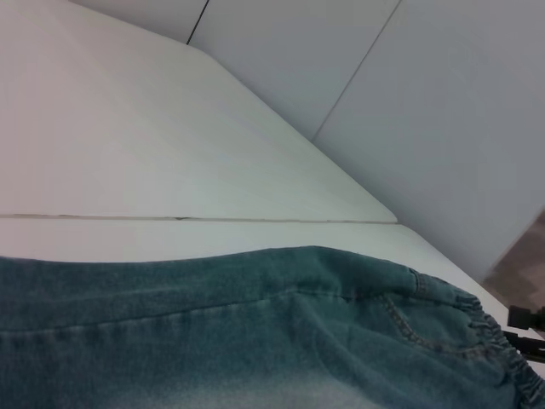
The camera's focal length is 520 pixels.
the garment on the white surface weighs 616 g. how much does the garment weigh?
it weighs 616 g.
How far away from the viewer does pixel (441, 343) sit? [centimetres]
Roughly 48.5 cm from the viewpoint.
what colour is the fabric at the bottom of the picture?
it's a faded dark blue with a slight teal tint.
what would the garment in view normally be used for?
it's normally worn as clothing.
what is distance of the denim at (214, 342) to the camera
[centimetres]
Depth: 33.6 cm.
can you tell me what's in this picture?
a piece of clothing with visible stitching lies on a white surface, with pale panels behind it and a bit of something black at the right edge.
